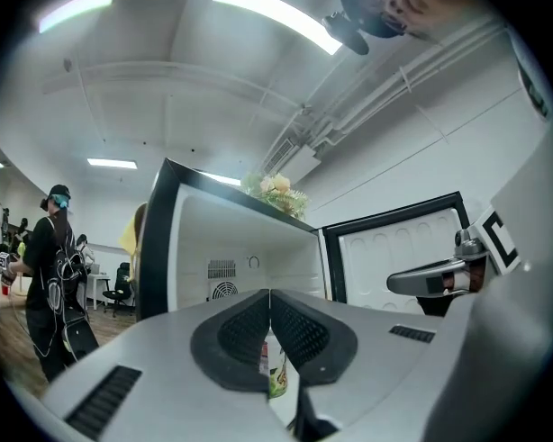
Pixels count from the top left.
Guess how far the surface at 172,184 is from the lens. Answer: about 4.1in
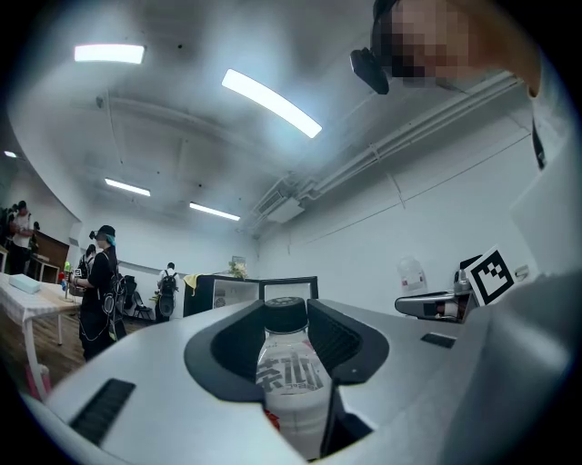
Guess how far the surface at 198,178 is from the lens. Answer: about 104.6in
